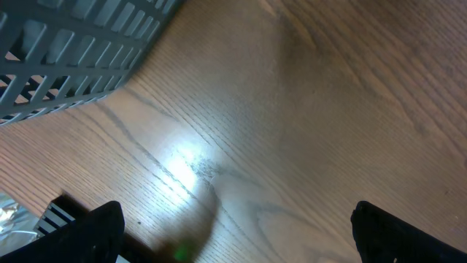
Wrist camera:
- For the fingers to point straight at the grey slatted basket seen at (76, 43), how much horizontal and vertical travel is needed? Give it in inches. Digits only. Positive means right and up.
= (-4.4, 2.2)
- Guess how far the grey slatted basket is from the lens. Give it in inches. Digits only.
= 6.5
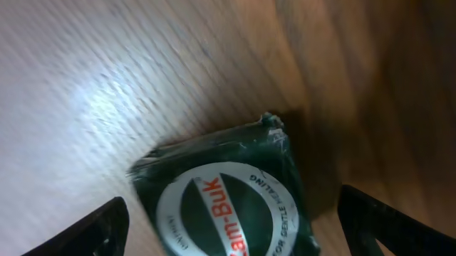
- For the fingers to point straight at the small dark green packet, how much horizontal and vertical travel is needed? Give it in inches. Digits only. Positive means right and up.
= (-0.1, 0.7)
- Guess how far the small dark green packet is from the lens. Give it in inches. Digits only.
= 3.3
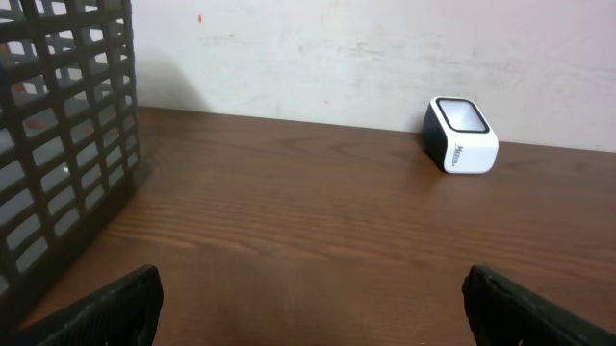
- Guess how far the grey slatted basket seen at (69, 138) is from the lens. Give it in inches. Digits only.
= 9.5
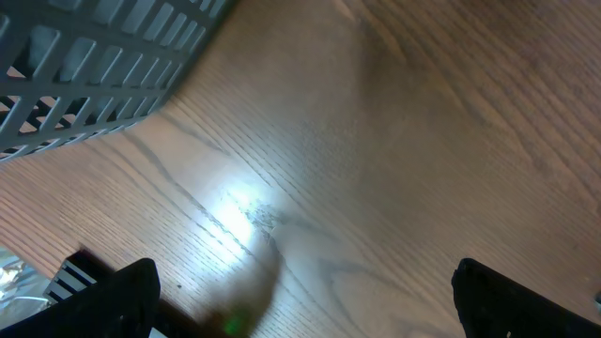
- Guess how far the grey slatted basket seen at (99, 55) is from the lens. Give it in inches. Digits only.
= 6.5
